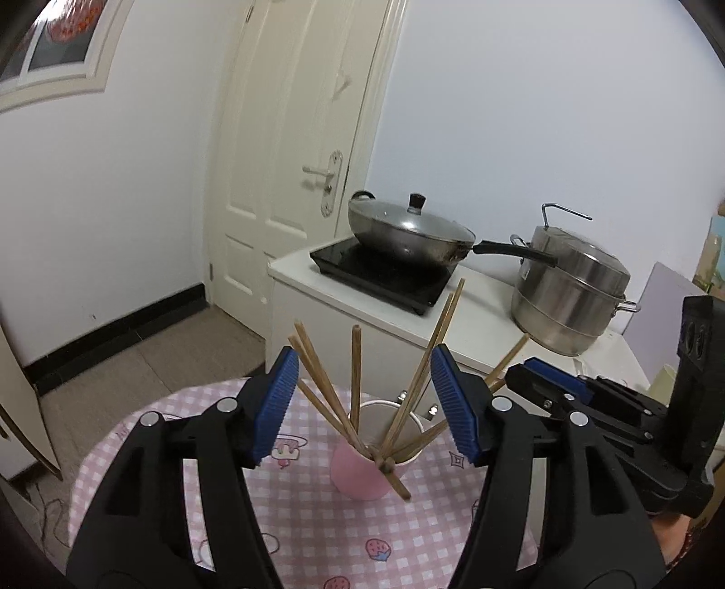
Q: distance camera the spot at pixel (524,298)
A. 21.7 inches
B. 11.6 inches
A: A. 21.7 inches
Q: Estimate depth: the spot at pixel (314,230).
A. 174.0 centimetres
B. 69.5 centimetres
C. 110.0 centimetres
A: C. 110.0 centimetres
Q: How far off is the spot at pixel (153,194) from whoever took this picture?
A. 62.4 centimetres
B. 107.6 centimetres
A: B. 107.6 centimetres
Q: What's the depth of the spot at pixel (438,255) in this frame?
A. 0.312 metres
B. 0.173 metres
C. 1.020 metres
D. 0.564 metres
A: D. 0.564 metres
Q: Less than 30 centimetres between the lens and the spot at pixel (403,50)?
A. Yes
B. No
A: B. No
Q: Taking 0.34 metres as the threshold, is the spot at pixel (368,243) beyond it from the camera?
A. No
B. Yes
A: B. Yes
